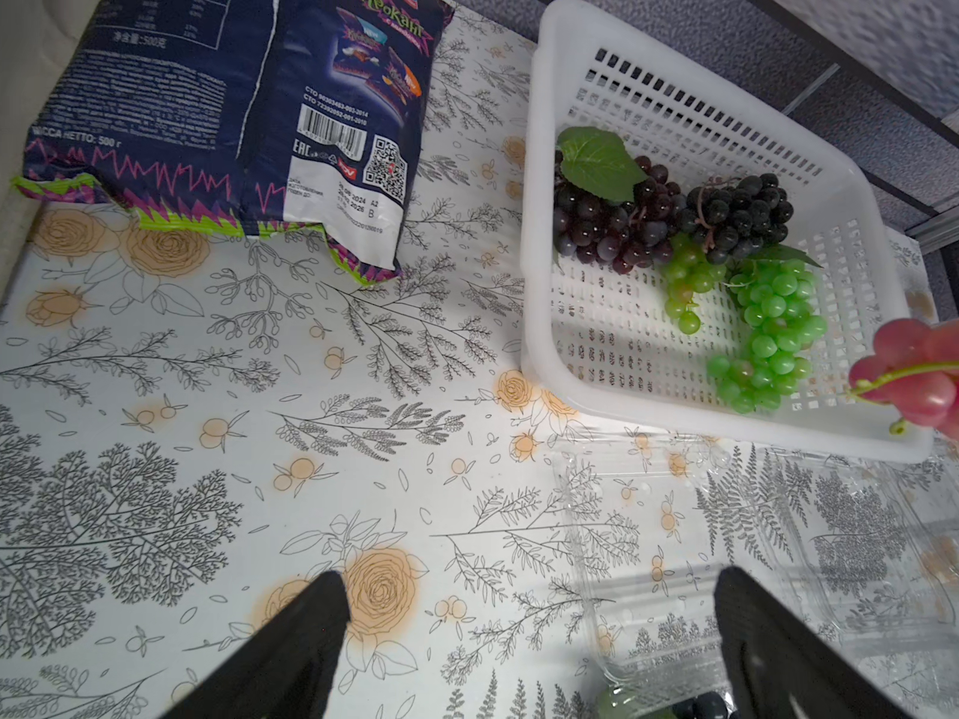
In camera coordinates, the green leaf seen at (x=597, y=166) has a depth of 303 mm.
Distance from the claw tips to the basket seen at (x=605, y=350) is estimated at 251 mm.
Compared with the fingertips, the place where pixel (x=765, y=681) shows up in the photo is lower.
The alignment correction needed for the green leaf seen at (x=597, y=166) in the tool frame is 55 mm to the right and 71 mm up.
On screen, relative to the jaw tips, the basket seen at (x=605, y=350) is higher.
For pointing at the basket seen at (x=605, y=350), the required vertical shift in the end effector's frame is down.
